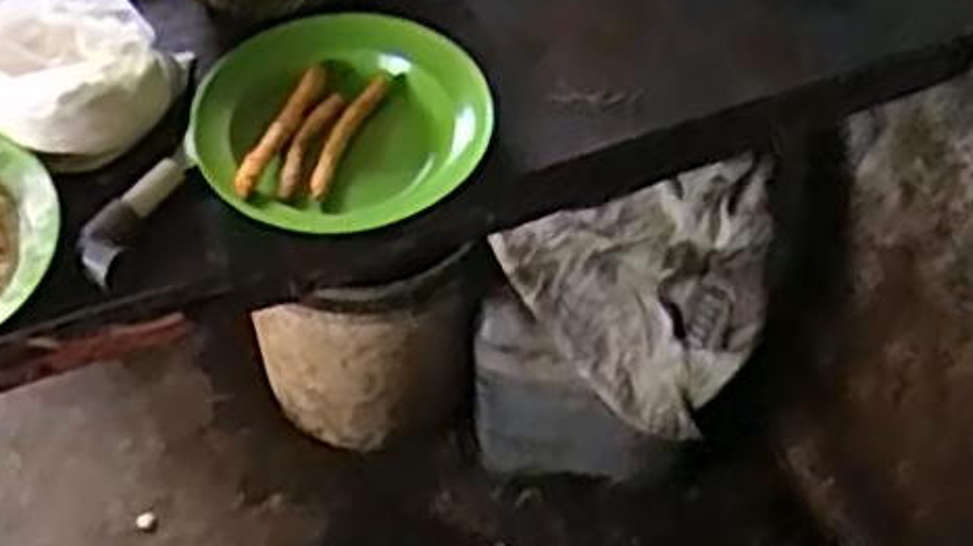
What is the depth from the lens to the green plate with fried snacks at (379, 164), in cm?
97.5
